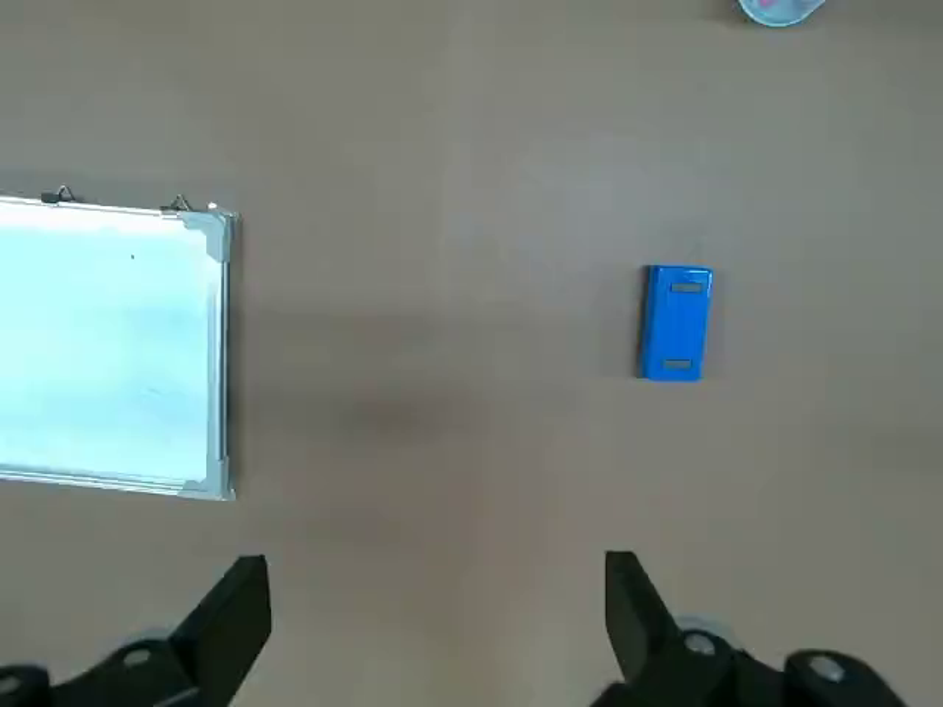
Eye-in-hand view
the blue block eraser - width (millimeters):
57
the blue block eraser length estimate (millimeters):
107
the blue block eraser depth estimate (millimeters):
523
